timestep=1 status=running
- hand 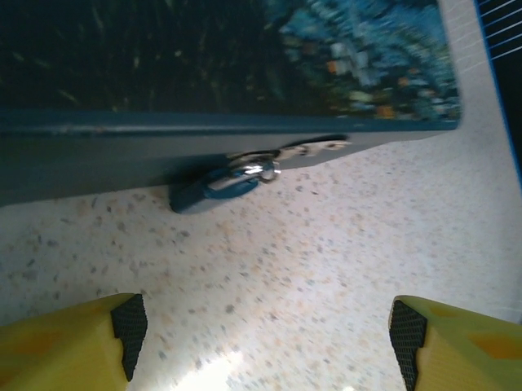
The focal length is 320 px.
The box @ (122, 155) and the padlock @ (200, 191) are 5.4 cm apart.
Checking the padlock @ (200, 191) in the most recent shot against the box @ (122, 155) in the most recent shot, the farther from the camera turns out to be the padlock.
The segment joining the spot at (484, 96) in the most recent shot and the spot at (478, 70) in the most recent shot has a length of 3.8 cm.
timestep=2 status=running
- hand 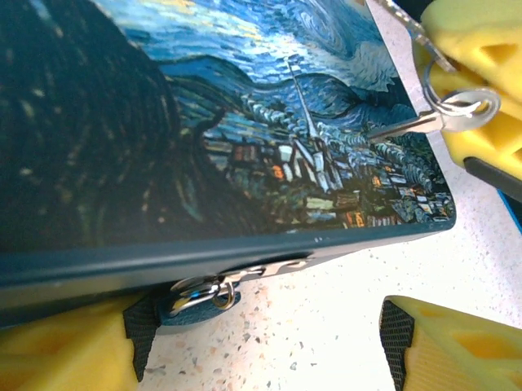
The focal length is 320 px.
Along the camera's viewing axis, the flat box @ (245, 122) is 6.2 cm out.
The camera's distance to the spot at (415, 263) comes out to 23.2 cm.
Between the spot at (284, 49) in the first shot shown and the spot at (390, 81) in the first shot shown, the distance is 4.2 cm.
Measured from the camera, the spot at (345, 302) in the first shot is 17.7 cm away.
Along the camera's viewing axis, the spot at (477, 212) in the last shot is 37.2 cm out.
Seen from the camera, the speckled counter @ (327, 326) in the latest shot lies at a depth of 15.4 cm.
